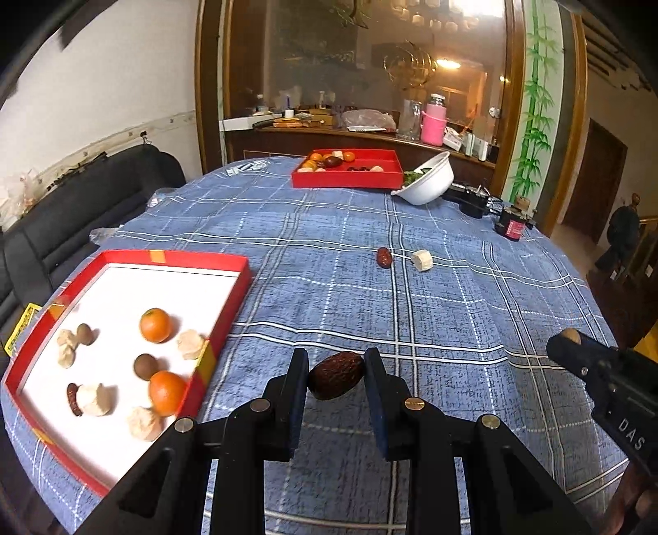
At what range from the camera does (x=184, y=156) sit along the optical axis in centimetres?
124.3

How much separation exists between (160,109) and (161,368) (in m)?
1.63

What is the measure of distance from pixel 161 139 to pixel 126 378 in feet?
5.13

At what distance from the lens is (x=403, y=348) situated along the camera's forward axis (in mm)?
216

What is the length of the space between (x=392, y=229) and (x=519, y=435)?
0.31 meters

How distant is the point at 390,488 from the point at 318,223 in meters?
0.34

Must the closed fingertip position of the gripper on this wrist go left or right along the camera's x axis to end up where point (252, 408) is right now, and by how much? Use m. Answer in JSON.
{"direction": "left", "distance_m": 0.026}

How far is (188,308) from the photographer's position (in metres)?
0.23

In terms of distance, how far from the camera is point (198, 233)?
0.35 meters

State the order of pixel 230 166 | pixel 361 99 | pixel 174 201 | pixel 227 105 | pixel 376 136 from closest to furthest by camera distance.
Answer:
pixel 174 201, pixel 230 166, pixel 376 136, pixel 361 99, pixel 227 105

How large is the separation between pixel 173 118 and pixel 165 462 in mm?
1760

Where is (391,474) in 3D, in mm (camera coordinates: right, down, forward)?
(41, 121, 133)

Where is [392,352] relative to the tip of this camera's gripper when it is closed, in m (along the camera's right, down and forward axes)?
(0.055, 0.018, 0.082)

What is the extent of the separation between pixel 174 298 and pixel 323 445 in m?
0.21

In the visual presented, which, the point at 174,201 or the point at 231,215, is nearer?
the point at 231,215

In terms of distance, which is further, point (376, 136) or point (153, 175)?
point (153, 175)

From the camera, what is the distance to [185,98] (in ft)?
3.46

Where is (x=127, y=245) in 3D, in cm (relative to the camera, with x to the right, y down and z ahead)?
(-34.5, -7.9, 32.3)

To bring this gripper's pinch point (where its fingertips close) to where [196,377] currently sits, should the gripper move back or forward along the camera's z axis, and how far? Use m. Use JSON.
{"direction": "forward", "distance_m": 0.027}

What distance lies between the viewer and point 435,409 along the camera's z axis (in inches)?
2.95

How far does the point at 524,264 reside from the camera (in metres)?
0.34

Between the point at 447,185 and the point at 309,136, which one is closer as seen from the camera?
the point at 447,185

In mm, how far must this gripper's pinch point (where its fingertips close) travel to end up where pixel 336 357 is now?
14

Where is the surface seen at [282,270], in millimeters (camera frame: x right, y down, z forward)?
(-55, -25, 289)

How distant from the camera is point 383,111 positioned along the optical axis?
832 mm

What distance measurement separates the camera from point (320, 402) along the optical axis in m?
0.17

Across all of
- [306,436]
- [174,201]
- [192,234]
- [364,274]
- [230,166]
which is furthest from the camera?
[230,166]
